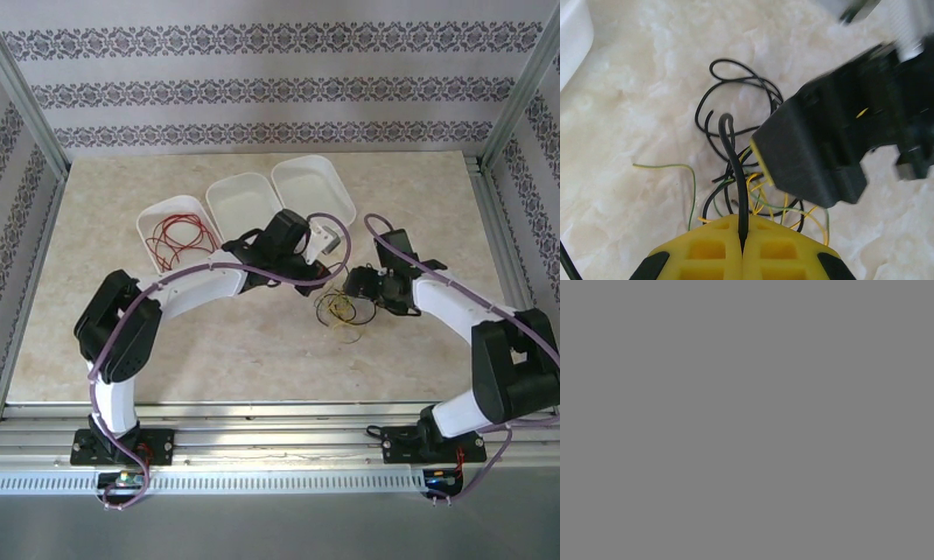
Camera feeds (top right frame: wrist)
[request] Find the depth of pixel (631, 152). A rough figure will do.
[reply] 20cm
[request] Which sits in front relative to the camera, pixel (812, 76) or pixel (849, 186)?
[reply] Pixel (849, 186)
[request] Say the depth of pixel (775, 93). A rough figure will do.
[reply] 26cm
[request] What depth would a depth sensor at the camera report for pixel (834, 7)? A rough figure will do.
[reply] 12cm
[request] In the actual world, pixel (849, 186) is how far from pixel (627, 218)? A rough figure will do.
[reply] 16cm
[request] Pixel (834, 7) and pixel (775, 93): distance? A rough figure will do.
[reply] 14cm
